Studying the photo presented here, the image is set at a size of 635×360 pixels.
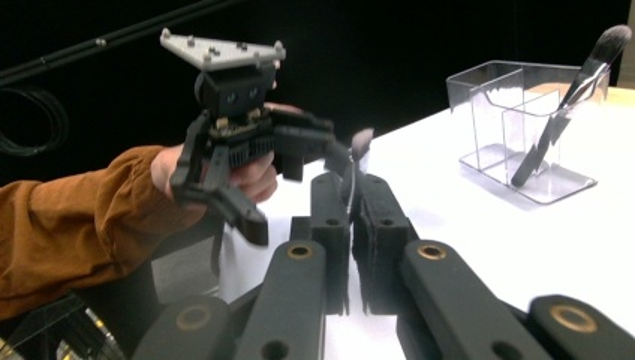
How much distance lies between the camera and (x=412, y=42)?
928 millimetres

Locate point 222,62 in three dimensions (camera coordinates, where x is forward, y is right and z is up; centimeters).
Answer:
(22.5, -6.5, 8.1)

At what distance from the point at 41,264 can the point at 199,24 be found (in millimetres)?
663

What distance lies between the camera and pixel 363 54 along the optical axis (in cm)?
90.5

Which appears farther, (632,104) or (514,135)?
(632,104)

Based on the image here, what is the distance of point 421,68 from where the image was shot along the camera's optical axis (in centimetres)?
96.3

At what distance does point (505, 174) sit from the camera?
314 mm

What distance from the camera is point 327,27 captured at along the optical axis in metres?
0.86

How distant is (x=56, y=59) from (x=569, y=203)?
971 mm

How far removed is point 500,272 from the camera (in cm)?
23.9

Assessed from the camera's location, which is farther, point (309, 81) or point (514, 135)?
point (309, 81)

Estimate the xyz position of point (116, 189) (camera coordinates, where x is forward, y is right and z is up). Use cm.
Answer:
(30.6, -19.0, -1.0)

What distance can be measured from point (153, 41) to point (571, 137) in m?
0.84

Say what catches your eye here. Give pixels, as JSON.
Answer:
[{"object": "bristle tuft", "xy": [363, 143]}]

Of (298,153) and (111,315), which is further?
(111,315)

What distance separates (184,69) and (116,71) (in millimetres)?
158

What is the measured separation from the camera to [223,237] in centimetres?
40.3

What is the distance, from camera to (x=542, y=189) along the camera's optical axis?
28.2 cm
